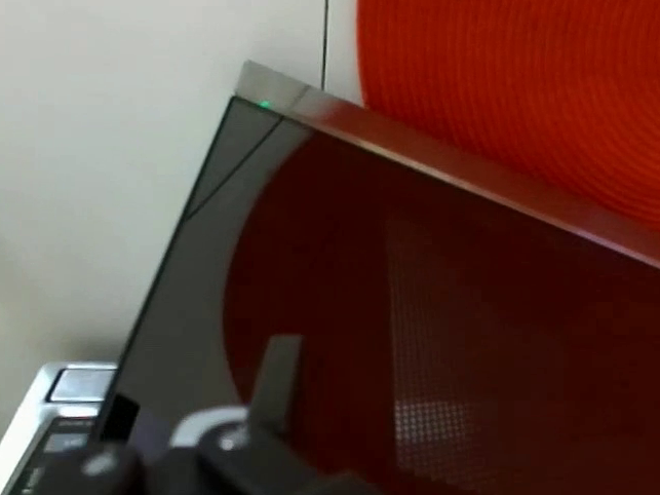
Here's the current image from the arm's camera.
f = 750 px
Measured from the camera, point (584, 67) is 359 mm away.
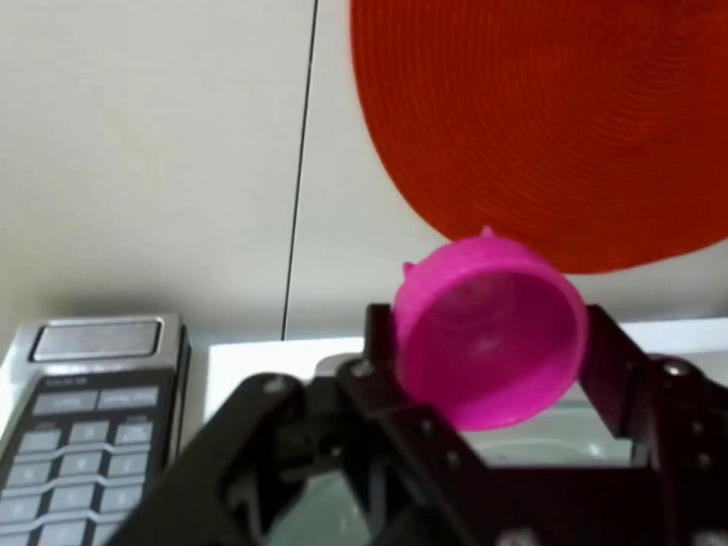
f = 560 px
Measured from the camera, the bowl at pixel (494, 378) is 175 mm away.
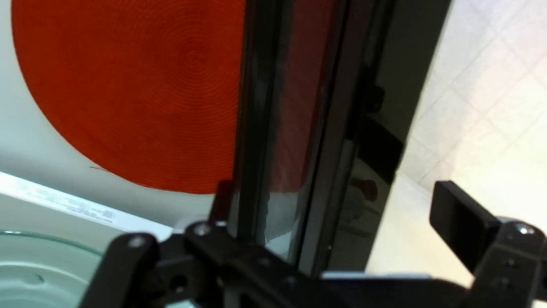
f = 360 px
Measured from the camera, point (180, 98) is 429 mm away.
